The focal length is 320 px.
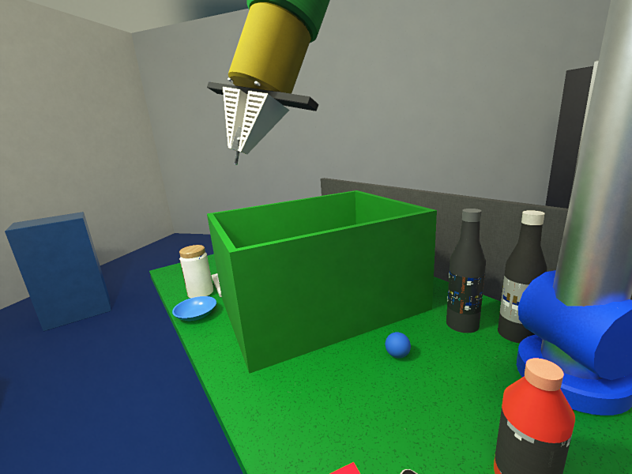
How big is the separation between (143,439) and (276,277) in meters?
1.404

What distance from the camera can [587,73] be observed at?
2.005 m

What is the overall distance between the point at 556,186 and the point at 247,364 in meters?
2.581

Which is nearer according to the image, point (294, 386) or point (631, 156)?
point (631, 156)

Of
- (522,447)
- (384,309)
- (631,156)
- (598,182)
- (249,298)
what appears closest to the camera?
(522,447)

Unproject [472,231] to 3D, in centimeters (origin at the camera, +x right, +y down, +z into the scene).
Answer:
(27.3, -1.0, 56.2)

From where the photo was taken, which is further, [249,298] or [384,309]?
[384,309]

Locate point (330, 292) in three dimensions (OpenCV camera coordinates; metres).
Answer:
(0.026, 0.099, 0.572)

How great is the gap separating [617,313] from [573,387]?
0.384ft

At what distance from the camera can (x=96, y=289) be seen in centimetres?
245.2

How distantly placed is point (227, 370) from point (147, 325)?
2.089 m

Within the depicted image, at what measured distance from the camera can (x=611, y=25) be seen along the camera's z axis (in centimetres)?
35.0

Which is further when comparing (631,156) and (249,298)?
(249,298)

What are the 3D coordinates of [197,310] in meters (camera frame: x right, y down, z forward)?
(-0.276, 0.172, 0.750)

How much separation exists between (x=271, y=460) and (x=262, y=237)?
492 millimetres

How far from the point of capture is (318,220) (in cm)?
85.0

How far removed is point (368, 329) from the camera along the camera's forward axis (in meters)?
0.632

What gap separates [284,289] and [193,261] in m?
0.346

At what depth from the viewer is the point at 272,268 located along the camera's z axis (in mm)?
513

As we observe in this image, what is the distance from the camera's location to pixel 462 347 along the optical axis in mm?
571

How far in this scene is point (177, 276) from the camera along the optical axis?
0.963 meters

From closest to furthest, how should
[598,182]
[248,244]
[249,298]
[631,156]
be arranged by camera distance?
[631,156], [598,182], [249,298], [248,244]

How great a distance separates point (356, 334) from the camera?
0.623m
